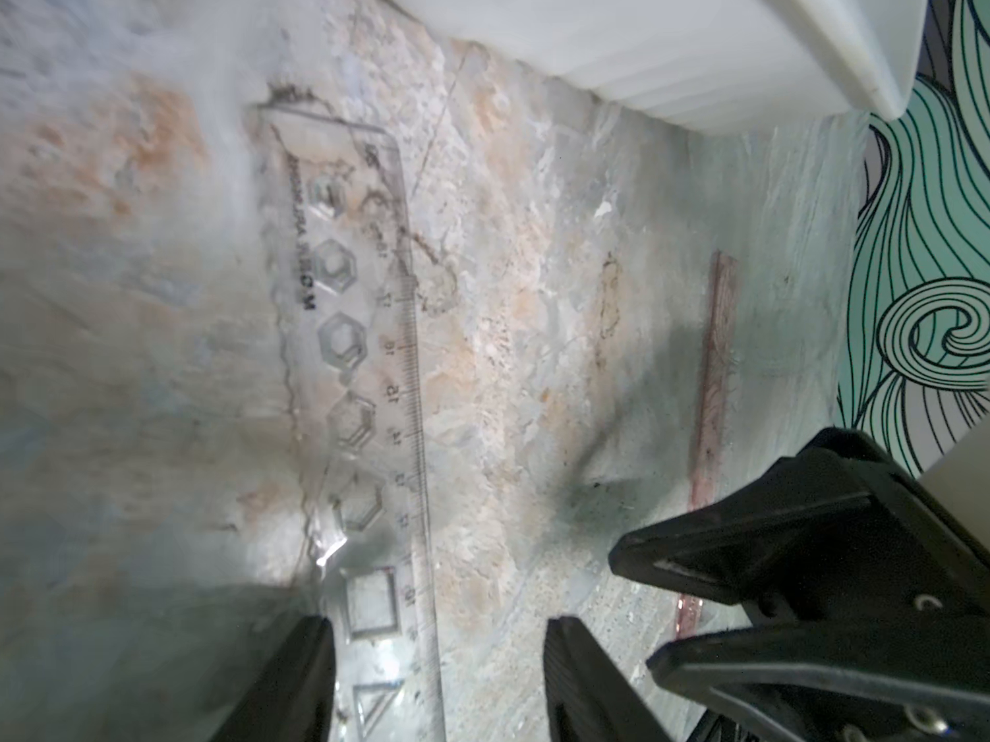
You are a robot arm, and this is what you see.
[request] How far do I shift left or right to line up with the ruler seen at (335, 206)? (in centimetres)
[reply] left: 2.1 centimetres
[request] By how much should the gripper move forward to bring its tips level with the ruler seen at (335, 206)? (in centimetres)
[reply] 3.5 centimetres
